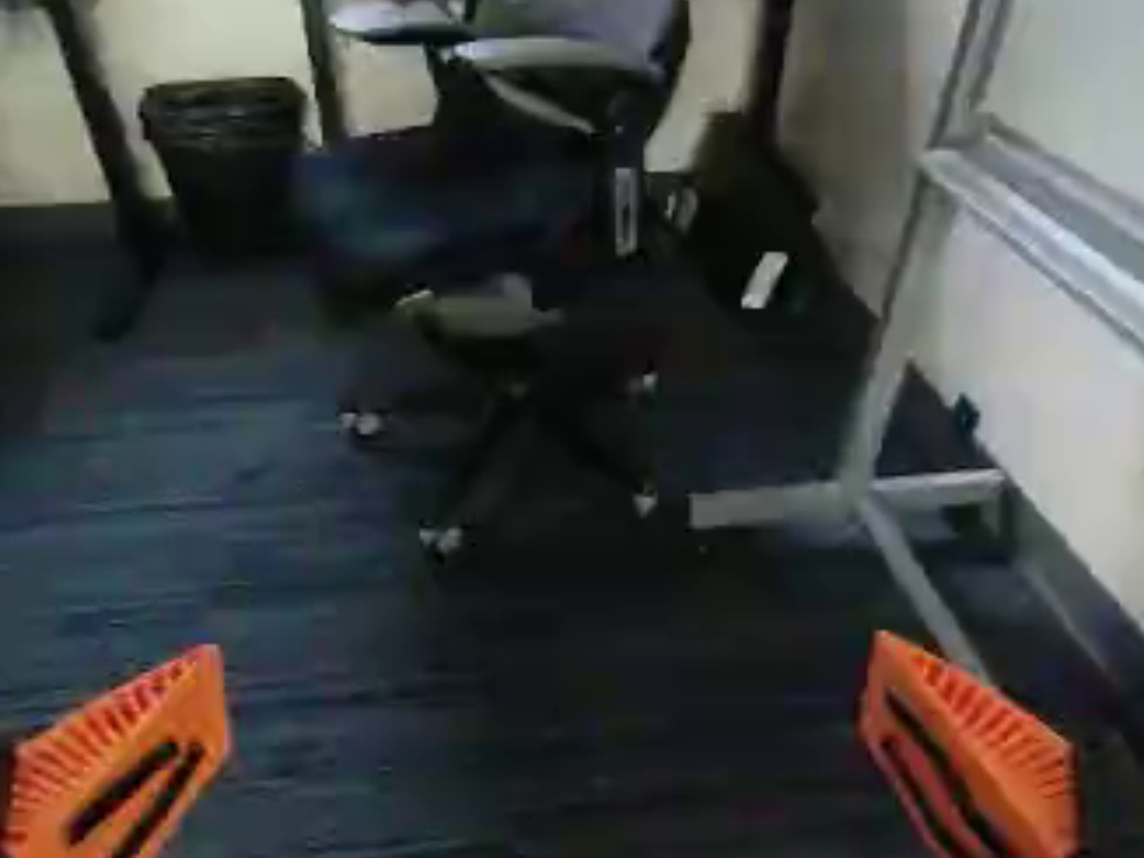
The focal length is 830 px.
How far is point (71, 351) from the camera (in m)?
1.883
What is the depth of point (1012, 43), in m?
0.899
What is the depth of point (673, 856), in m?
1.008
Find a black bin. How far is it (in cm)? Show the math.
Pixel: (229, 166)
Opposite edges: (220, 82), (220, 257)
Span in the image = 257 - 82 = 175 px
True span ≈ 42.8 cm
Depth = focal length * true span / span in the image = 830 * 42.8 / 175 = 203.0 cm
